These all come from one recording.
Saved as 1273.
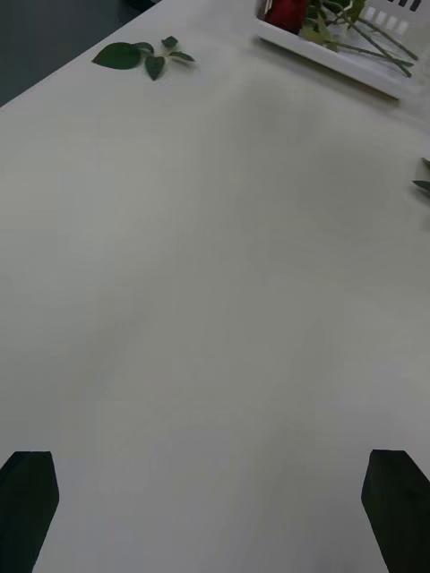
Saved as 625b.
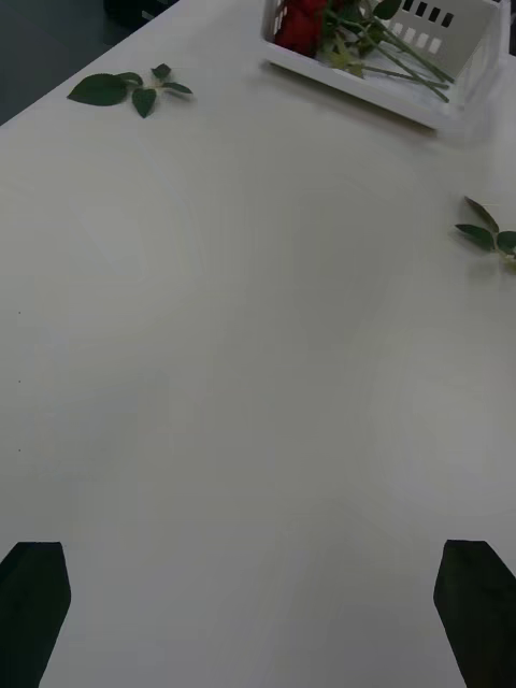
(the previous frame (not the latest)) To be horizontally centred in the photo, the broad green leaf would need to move right.
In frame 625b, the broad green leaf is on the left.
